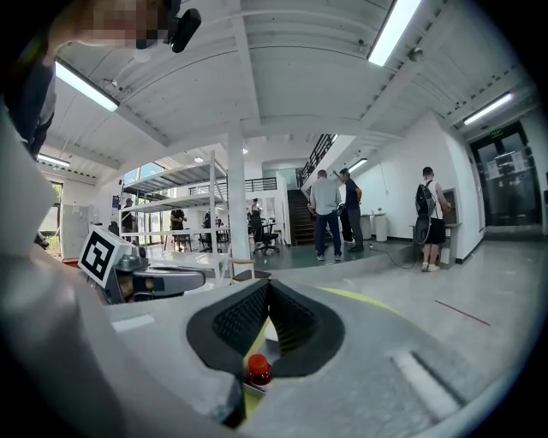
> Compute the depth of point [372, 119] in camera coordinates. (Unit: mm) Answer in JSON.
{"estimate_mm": 1621}
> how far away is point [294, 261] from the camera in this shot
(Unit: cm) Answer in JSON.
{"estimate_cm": 233.9}
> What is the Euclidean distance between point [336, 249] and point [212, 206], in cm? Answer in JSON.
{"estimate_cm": 206.9}
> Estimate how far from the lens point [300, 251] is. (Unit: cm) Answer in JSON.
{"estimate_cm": 297.8}
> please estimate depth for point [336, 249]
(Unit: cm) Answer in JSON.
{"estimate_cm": 210.1}
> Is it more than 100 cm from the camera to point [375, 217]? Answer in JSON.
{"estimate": true}
